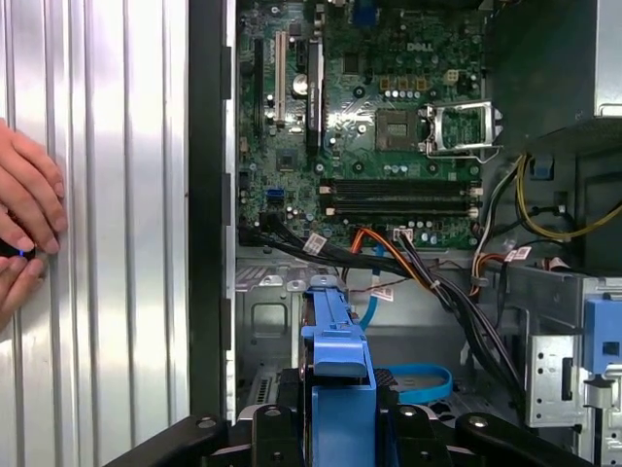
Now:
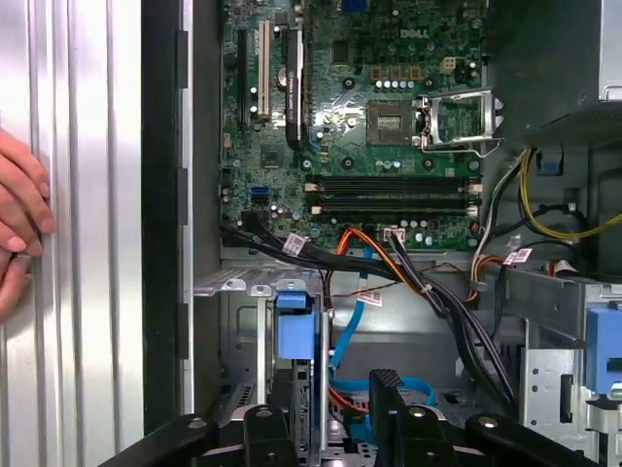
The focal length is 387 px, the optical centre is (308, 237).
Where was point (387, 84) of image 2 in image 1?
[395, 93]
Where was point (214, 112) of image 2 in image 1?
hidden
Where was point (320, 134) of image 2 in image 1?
[332, 140]
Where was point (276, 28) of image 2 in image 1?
[291, 39]
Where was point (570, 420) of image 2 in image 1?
[570, 398]
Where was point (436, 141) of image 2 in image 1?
[440, 148]
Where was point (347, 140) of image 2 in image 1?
[357, 146]
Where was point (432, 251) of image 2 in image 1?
[436, 250]
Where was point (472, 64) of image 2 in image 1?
[473, 77]
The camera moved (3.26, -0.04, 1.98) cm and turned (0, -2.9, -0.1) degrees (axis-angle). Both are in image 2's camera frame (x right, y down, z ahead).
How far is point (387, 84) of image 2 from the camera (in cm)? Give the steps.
In image 1: (395, 93)
Lens distortion: small
Corrected for the turn = (395, 93) rotated by (0, 2.9, 0.1) degrees = (416, 91)
Shift in x = 416 − 387 = 29 px
Pixels from centre = 416 − 308 = 108 px
Depth = (focal length × move right − pixels from centre × move ahead) ÷ shift = (387 × 3.26 − 108 × 1.98) ÷ 29 = (1261.62 − 213.84) ÷ 29 = 1047.78 ÷ 29 = 36.1 cm
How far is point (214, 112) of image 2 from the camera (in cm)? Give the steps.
In image 1: hidden, so can't triangulate
Estimated depth ≈ 33.5 cm
